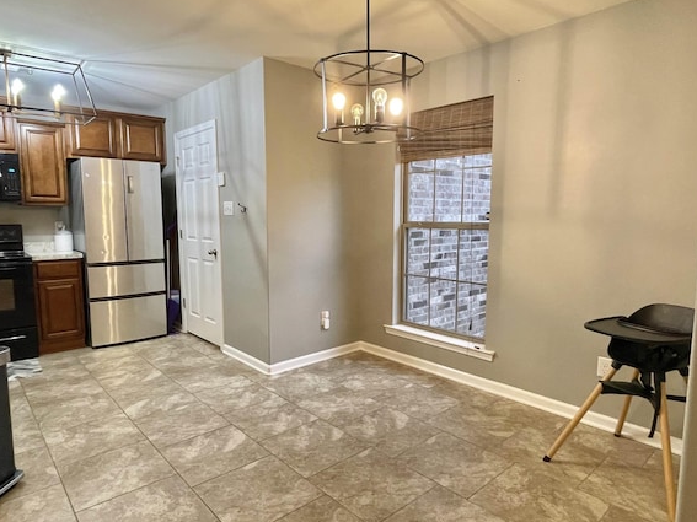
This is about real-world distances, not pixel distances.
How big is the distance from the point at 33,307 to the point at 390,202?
327 centimetres

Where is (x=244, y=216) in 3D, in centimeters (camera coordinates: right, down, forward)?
(-87, -37, 360)

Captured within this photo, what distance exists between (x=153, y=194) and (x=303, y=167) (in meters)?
1.79

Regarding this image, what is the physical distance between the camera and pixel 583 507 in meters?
1.90

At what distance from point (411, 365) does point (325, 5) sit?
2679 millimetres

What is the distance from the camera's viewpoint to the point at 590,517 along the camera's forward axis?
1.84 meters

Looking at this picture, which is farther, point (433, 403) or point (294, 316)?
point (294, 316)

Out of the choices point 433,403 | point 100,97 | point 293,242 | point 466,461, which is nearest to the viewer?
point 466,461

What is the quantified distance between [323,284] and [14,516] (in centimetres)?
248

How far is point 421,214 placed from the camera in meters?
3.61

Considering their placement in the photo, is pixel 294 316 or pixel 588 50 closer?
pixel 588 50

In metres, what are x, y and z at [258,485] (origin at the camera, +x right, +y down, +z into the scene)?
(-0.42, 1.06, 2.03)

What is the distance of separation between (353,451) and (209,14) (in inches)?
102

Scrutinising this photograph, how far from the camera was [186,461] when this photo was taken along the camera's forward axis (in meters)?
2.23

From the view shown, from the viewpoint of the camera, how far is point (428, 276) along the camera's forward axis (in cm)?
361

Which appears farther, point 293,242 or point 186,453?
point 293,242

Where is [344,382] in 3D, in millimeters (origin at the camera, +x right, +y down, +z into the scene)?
(-30, 927, 3306)

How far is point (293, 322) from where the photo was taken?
358 centimetres

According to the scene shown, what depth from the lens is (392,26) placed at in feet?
8.92

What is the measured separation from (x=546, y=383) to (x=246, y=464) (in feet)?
6.37

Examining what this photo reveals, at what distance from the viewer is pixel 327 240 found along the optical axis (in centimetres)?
377

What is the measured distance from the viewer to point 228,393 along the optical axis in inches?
121

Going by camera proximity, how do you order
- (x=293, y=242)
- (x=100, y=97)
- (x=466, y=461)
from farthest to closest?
1. (x=100, y=97)
2. (x=293, y=242)
3. (x=466, y=461)
